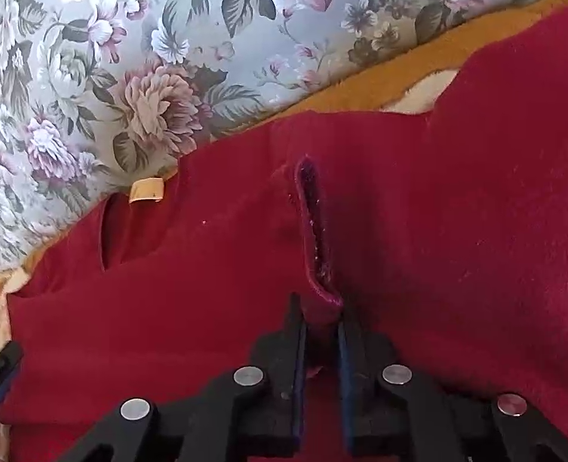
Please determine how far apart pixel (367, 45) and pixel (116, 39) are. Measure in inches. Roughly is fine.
Estimated: 8 in.

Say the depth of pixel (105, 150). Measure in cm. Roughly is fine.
Around 31 cm.

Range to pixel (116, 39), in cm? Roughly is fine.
Approximately 24 cm.

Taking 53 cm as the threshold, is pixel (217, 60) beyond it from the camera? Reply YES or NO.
NO

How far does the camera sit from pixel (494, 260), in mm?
About 90 mm from the camera.

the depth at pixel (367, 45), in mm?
Maybe 214 mm.

